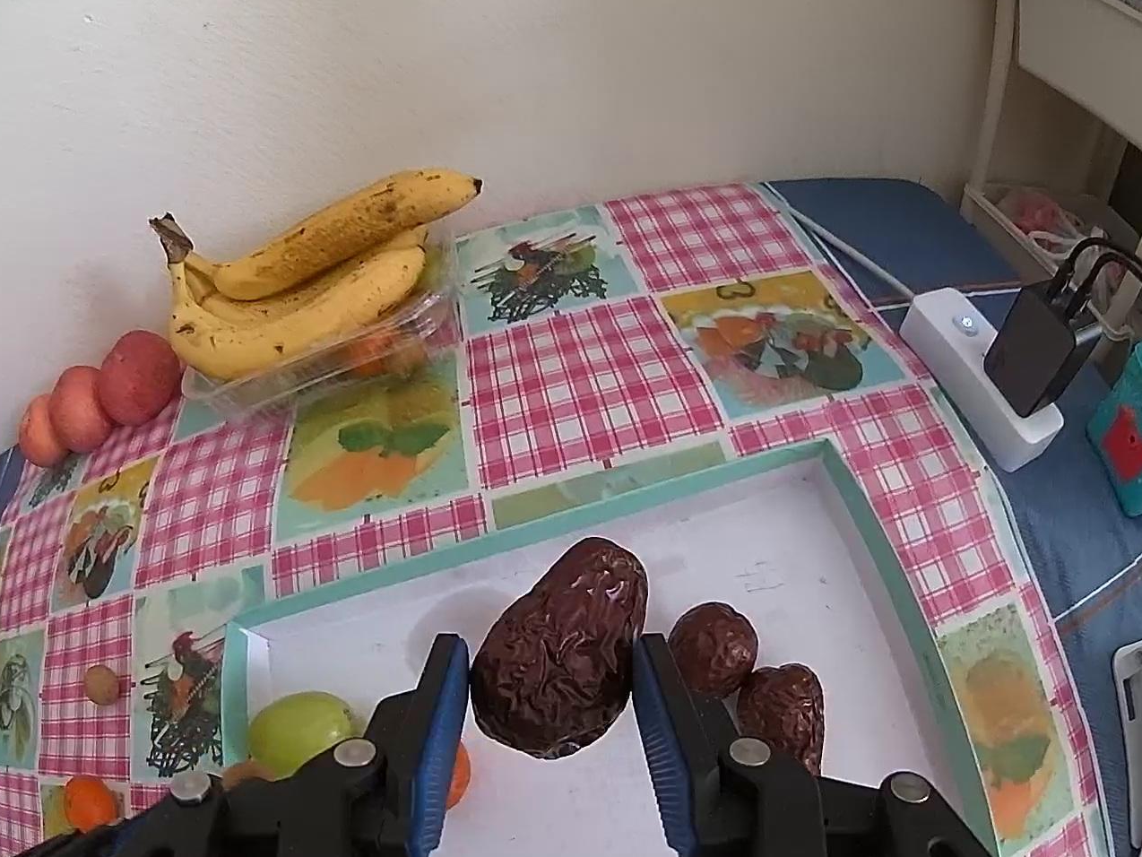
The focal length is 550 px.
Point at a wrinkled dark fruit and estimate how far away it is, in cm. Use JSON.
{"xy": [554, 662], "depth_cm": 11.4}
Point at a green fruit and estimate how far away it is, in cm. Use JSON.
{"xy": [289, 731], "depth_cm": 18.9}
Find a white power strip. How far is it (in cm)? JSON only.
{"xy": [947, 331], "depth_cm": 24.0}
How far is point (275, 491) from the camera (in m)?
0.29
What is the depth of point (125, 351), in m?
0.33
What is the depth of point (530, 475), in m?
0.26
